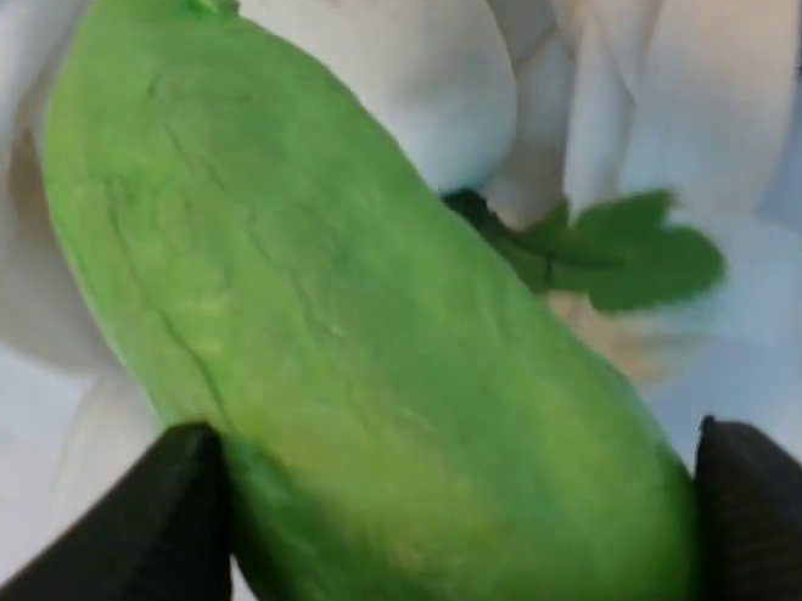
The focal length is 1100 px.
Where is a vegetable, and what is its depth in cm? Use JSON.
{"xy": [461, 482], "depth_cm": 9.3}
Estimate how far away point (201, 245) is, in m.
0.105
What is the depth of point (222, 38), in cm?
11.8
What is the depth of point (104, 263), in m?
0.111
